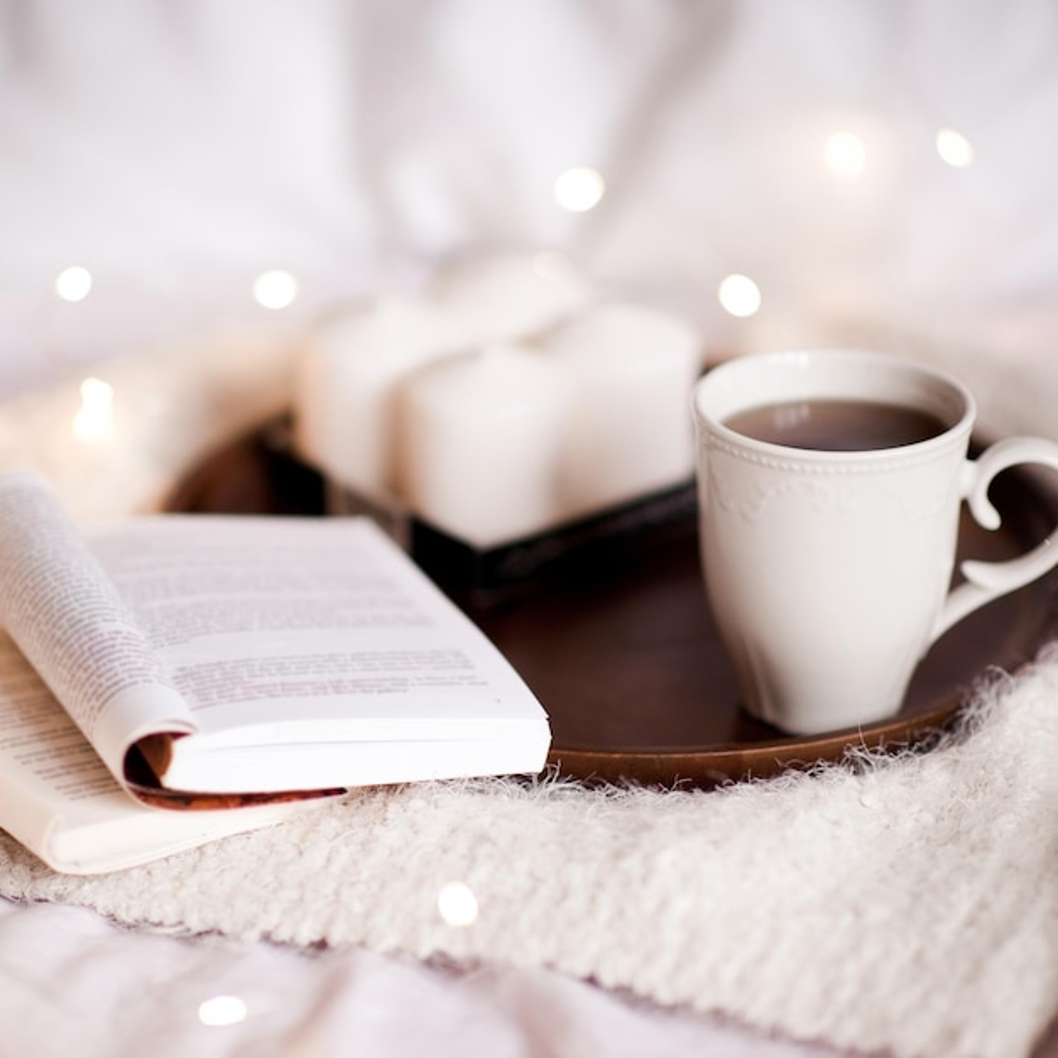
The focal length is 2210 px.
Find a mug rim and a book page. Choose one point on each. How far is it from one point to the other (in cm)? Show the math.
Mug rim: pixel (839, 360), depth ≈ 71.0 cm
Book page: pixel (306, 627), depth ≈ 68.2 cm
Offset in the image plane ≈ 18.8 cm
Depth offset = 71.0 - 68.2 = 2.8 cm
Total distance = sqrt(offset in the image plane^2 + depth offset^2) = sqrt(18.8^2 + 2.8^2) = 19.0 cm
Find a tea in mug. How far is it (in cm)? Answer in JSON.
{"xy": [837, 425], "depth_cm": 69.4}
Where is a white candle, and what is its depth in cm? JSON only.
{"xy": [626, 403], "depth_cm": 80.4}
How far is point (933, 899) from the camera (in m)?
0.613
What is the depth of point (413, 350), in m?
0.826
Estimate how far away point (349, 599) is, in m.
0.711
